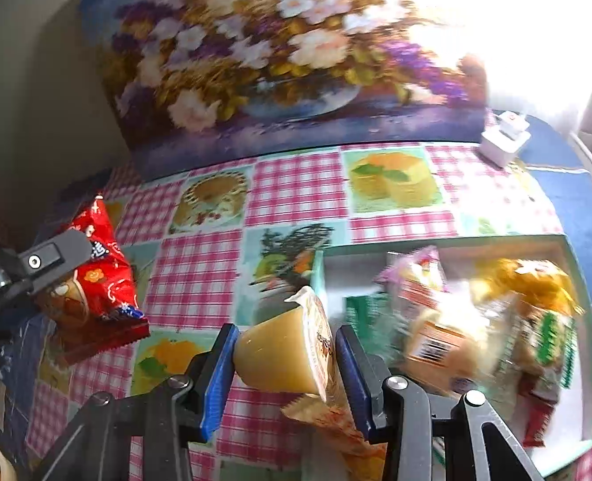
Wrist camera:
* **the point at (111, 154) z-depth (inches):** 20
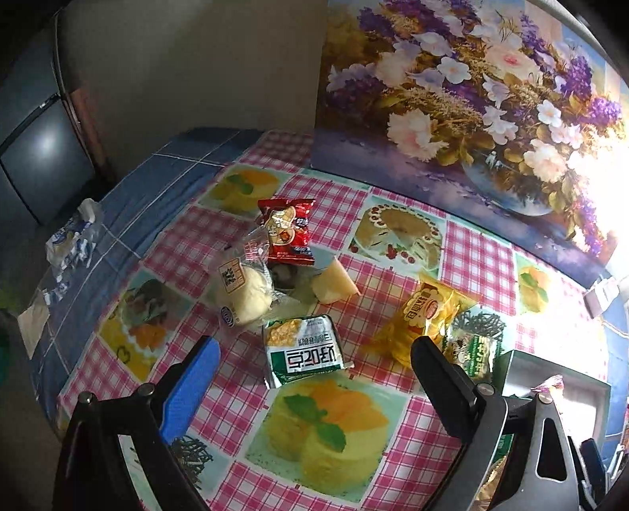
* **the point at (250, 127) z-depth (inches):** 20
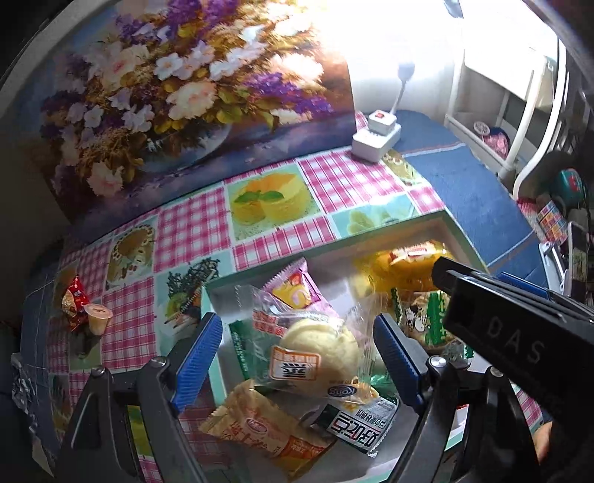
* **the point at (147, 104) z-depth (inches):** 9
